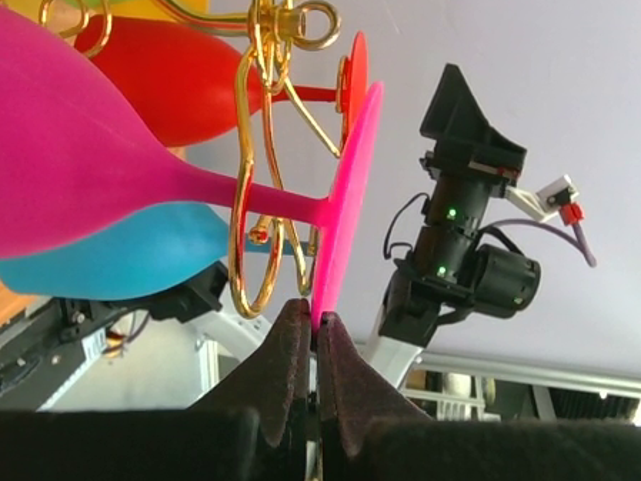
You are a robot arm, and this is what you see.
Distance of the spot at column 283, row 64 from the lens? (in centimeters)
25.0
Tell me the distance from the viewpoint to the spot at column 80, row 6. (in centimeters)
24.0
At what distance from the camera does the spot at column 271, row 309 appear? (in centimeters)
104.2
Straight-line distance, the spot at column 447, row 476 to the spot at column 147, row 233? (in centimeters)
25.7
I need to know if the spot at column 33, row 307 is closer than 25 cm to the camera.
no
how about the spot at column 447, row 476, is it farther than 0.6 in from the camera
yes
